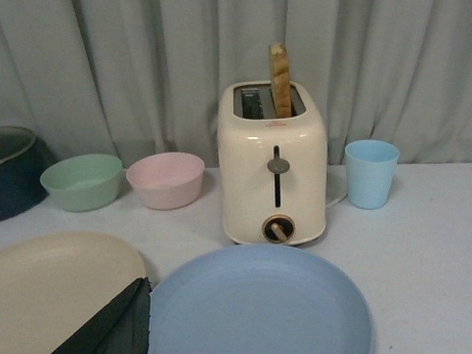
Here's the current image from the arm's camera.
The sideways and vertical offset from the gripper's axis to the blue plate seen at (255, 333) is 2.0 centimeters to the left and 25.7 centimeters down.
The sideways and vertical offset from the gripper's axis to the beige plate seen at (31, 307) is 26.5 centimeters to the left and 26.2 centimeters down.
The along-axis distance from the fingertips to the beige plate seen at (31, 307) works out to 23.9 centimeters.
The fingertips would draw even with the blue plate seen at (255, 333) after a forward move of 20.3 centimeters.
